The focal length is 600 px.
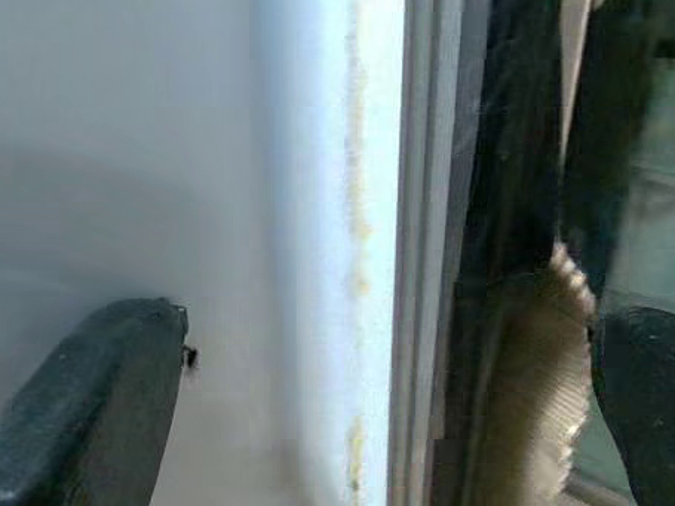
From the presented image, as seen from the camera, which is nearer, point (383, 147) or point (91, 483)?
point (91, 483)

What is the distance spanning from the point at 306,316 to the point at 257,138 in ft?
0.128

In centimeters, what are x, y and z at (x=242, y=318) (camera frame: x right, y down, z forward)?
(-1.9, 1.3, 11.9)

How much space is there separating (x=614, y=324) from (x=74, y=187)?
0.082 metres

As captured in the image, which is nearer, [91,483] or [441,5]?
[91,483]

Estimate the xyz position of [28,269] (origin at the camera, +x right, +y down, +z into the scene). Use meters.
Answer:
(-0.042, 0.002, 0.082)

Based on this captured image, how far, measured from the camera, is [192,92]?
0.310 ft

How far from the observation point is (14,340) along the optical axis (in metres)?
0.082

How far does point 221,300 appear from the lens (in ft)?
0.372

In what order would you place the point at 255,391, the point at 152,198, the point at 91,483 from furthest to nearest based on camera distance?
1. the point at 255,391
2. the point at 152,198
3. the point at 91,483

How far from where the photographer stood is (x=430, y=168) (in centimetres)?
10.8

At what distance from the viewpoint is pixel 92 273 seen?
8.9cm

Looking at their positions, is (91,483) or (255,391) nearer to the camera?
(91,483)

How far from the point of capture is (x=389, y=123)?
0.101 m

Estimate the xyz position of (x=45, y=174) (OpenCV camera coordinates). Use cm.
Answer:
(-3.9, -1.0, 8.0)

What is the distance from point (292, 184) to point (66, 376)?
56 millimetres

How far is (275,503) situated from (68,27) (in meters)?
0.112

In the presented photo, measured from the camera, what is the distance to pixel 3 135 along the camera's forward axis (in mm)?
75

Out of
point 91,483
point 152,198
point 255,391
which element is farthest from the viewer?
point 255,391

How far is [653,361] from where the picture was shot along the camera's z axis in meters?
0.079

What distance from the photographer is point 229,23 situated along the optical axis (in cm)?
9.6
